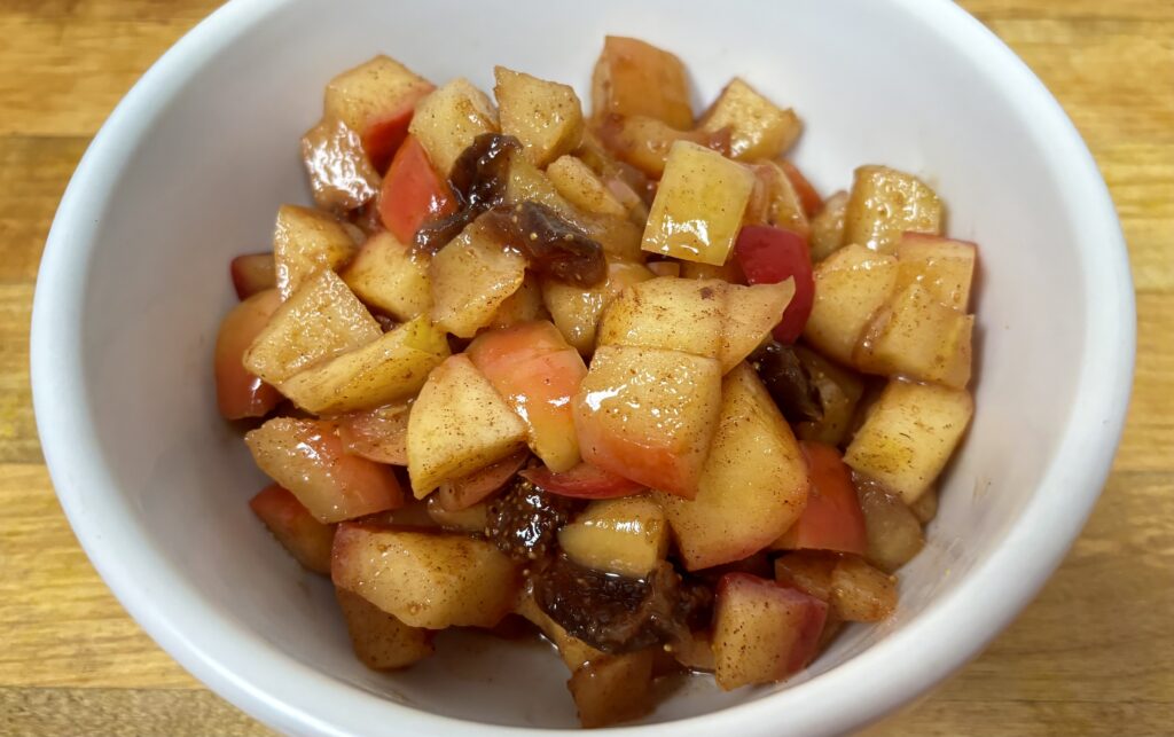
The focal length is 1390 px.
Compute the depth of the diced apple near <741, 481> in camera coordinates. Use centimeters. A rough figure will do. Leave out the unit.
19
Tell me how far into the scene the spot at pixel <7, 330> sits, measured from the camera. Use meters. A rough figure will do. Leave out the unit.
0.26
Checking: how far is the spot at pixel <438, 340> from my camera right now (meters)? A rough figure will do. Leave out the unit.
0.20
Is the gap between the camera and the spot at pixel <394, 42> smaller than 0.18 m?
Nope.
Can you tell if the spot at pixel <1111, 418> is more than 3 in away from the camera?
Yep.
